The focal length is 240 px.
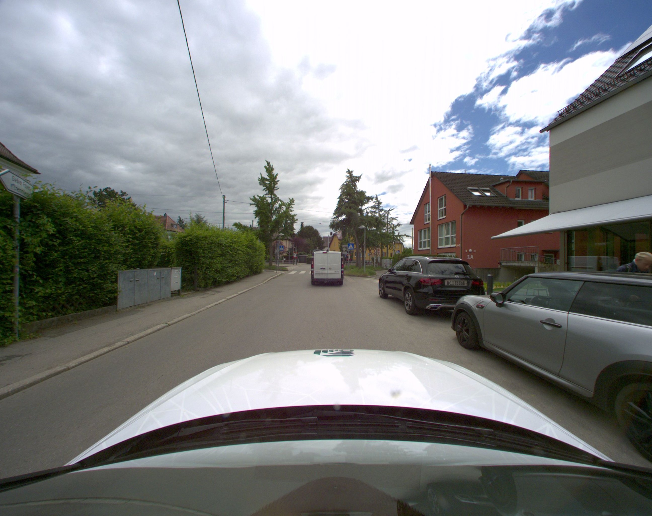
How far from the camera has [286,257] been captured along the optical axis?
220 feet

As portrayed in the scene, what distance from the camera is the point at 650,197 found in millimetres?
6378

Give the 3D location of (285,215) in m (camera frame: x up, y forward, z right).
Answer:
(4.77, 28.76, -5.29)

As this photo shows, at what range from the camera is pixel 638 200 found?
6543 millimetres

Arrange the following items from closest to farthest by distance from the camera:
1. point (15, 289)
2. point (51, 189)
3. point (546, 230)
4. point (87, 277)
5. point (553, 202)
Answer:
point (15, 289), point (51, 189), point (87, 277), point (546, 230), point (553, 202)

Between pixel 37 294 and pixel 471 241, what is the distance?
896 inches

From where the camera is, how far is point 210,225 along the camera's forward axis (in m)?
13.6

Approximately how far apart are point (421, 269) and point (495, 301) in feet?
9.96

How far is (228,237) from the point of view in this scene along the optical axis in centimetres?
1430

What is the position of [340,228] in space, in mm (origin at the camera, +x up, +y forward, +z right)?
(2704, 23801, 944)

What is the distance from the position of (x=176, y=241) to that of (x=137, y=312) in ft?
16.6

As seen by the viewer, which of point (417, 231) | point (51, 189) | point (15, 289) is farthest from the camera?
point (417, 231)

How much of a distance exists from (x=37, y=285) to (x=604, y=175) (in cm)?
1607

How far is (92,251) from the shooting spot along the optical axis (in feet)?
19.8

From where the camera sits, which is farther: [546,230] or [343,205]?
[343,205]

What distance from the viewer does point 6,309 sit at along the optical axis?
4.34m

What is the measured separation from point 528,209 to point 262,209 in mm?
26892

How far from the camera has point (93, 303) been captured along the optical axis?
6.23 meters

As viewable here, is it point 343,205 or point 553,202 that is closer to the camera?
point 553,202

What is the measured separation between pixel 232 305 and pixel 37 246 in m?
4.66

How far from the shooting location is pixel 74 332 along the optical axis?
16.4 feet

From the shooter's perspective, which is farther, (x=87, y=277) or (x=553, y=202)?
(x=553, y=202)

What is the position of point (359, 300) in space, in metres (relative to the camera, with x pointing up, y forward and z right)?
(-1.57, 8.81, 1.04)
